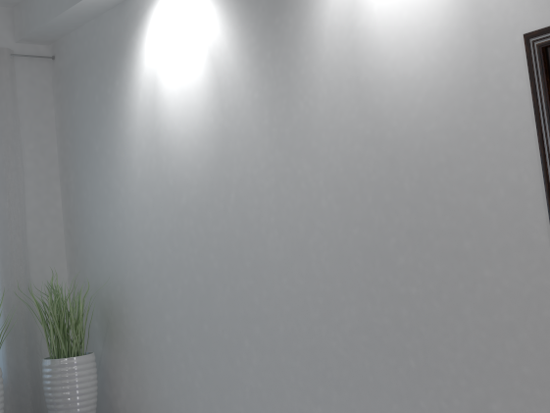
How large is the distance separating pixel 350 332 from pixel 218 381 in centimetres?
131

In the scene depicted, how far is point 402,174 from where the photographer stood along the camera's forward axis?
4.33m

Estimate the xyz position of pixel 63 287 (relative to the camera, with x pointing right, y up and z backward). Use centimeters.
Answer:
(-174, -67, -719)

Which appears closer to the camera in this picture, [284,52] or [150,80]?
[284,52]

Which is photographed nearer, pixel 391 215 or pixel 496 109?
pixel 496 109

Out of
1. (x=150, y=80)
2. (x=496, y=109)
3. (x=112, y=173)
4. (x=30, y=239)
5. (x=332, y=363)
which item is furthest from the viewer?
(x=30, y=239)

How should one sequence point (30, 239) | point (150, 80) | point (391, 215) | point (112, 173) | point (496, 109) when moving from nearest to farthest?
point (496, 109), point (391, 215), point (150, 80), point (112, 173), point (30, 239)

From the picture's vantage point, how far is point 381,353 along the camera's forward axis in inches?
177

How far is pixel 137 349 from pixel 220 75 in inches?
86.1

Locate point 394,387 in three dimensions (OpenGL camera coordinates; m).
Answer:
(0.60, -0.91, -4.45)

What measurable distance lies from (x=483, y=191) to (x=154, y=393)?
3.22m

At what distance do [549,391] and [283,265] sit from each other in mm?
1782

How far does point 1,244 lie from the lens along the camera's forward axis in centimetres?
685

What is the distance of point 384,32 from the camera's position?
14.3ft

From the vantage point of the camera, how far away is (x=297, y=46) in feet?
16.1

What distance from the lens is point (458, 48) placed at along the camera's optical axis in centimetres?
403

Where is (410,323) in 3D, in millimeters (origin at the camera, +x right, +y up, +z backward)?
(669, -575, -4341)

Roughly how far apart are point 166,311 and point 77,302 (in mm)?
959

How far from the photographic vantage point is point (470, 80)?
398 centimetres

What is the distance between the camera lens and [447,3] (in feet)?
13.3

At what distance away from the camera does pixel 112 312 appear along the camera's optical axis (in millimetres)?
6662

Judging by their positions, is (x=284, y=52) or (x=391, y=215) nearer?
(x=391, y=215)

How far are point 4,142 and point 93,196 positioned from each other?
0.85 m
